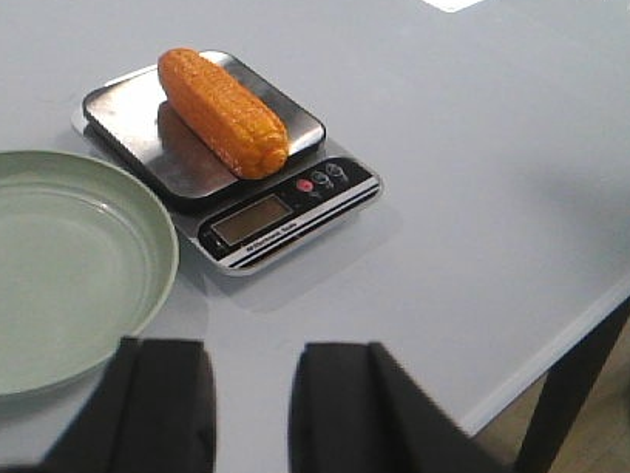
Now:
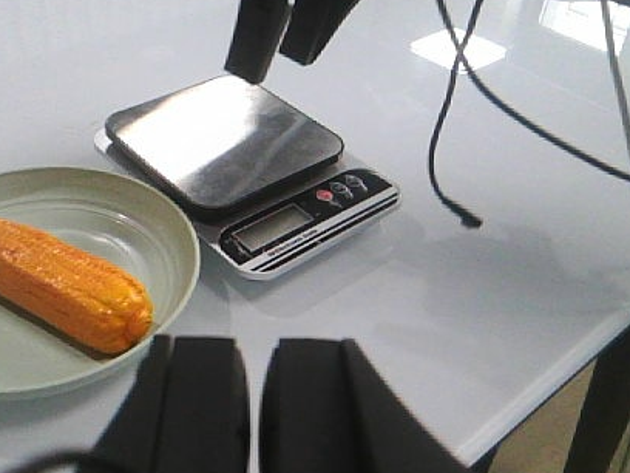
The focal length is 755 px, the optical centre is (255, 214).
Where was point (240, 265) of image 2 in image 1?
[218, 260]
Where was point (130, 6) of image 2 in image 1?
out of view
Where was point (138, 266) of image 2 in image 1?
[116, 261]
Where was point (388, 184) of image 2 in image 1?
[369, 174]
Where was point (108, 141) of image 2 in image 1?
[85, 121]
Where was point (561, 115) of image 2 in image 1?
[544, 96]
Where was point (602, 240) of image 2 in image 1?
[579, 233]
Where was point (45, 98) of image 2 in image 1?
[20, 68]
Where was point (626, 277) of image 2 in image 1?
[600, 272]
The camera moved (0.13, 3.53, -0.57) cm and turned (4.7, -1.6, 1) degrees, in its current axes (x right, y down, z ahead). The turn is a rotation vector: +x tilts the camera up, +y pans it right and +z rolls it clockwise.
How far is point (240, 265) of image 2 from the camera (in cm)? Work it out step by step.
Same point in image 1: (218, 260)
Lens distortion: small
Without the rotation = (218, 260) rotated by (-4.7, 1.6, -1) degrees = (240, 323)
Shift in y = 323 - 265 = 58 px
Pixels from centre = 323 - 214 = 109 px
Depth = (focal length × move down - pixels from centre × move ahead) / shift = (755 × 3.53 - 109 × (-0.57)) / 58 = (2665.15 - (-62.13)) / 58 = 2727.28 / 58 = 47.0 cm
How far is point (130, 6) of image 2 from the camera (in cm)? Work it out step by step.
Same point in image 1: out of view, so can't triangulate
Estimated depth ≈ 82.3 cm
